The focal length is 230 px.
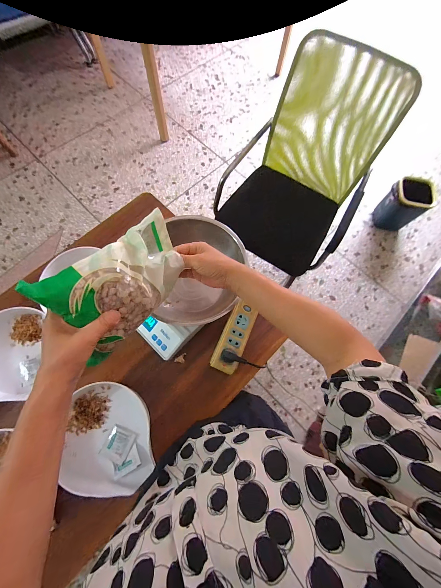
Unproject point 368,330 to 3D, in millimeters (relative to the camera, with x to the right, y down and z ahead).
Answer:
(865, 213, 1370)

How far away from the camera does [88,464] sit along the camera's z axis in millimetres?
481

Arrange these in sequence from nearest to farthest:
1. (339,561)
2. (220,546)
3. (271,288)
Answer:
(339,561) → (220,546) → (271,288)

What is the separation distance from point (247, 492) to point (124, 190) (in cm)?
176.6

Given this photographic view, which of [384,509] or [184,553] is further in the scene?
[184,553]

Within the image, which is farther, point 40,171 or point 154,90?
point 40,171

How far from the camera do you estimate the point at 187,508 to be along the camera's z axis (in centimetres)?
22.3

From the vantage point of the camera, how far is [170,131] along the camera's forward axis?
1.75 metres

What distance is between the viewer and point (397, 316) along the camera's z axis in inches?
53.40

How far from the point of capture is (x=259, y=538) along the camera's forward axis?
17.9 centimetres

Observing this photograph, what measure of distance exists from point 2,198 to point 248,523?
2.02 meters

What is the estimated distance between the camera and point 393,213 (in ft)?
4.97

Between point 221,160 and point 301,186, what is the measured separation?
774 mm

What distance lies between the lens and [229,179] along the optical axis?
65.59 inches

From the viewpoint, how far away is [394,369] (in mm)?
255

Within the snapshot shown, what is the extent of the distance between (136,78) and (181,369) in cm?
245.1

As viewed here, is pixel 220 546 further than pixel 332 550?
Yes

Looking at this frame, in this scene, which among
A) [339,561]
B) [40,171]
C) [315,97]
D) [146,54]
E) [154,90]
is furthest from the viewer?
[40,171]

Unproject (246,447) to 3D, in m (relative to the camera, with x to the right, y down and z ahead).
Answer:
(0.028, 0.170, 0.259)

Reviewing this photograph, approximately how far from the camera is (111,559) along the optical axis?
0.22m

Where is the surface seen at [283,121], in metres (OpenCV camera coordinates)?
(0.274, -0.745, 1.013)

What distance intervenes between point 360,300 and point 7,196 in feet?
7.44

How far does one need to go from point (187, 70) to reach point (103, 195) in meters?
1.37
